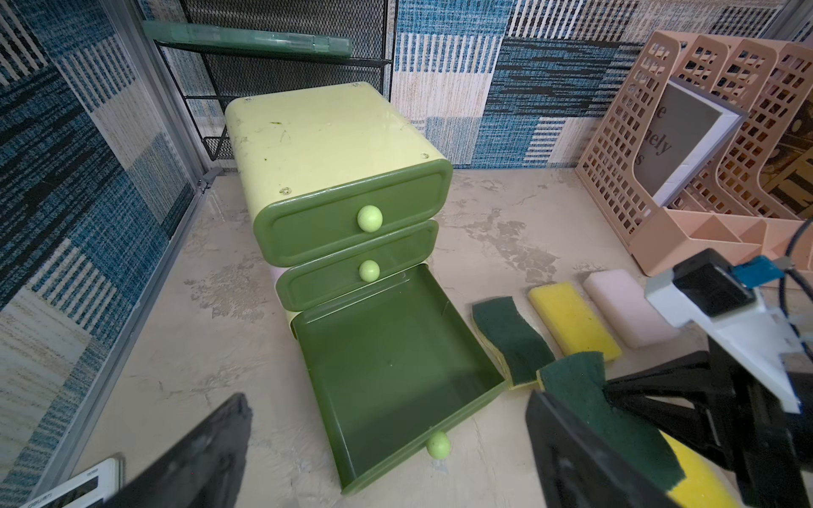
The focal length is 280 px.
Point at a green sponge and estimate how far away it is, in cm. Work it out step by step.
Pixel: (518, 346)
Opposite edges: (491, 351), (530, 326)
Apparent size = sqrt((530 - 491)**2 + (351 - 326)**2) = 46 px
Real size ~ 6.4 cm
Distance from the camera = focal length * real size / apparent size = 280 * 6.4 / 46 = 39.0 cm
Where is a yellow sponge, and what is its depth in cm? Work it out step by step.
Pixel: (574, 325)
Opposite edges: (554, 337), (592, 311)
Apparent size = sqrt((592 - 554)**2 + (337 - 311)**2) = 46 px
Real size ~ 7.0 cm
Distance from the camera = focal length * real size / apparent size = 280 * 7.0 / 46 = 42.6 cm
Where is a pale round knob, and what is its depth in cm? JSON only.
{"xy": [371, 217], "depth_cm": 27.2}
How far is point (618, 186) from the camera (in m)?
0.573
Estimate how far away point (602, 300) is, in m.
0.444
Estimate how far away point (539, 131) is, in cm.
66.6
